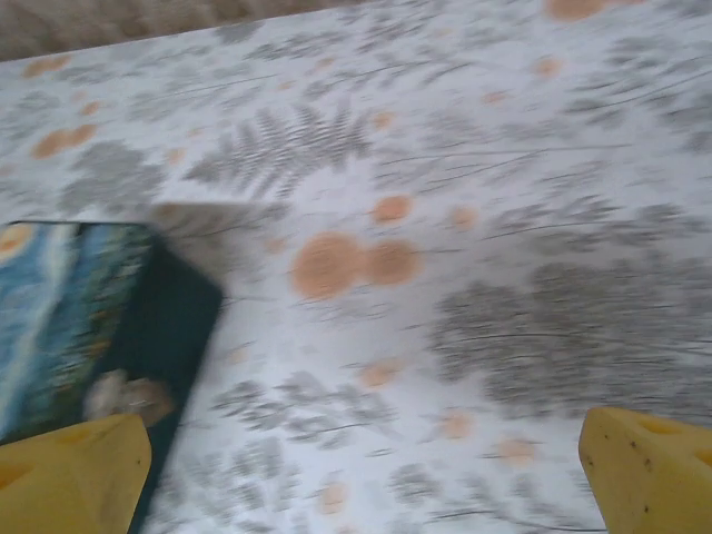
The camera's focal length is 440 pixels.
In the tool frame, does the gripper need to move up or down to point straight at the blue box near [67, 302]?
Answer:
Down.
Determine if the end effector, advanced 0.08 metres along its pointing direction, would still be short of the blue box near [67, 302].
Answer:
Yes.
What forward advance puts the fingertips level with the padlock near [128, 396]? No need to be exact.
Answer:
0.10 metres.
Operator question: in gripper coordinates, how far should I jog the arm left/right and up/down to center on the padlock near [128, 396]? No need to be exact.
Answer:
Left by 0.11 metres; down by 0.08 metres.
